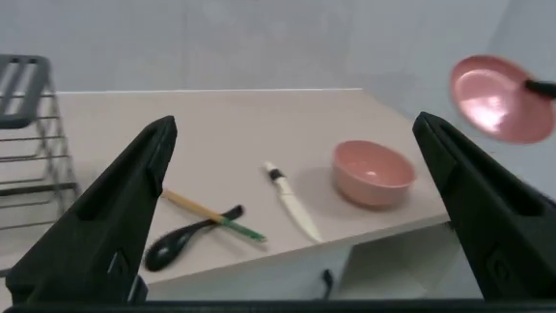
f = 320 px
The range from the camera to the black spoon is 15.9 inches.
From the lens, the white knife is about 20.7 inches away.
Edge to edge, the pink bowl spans 5.0 inches.
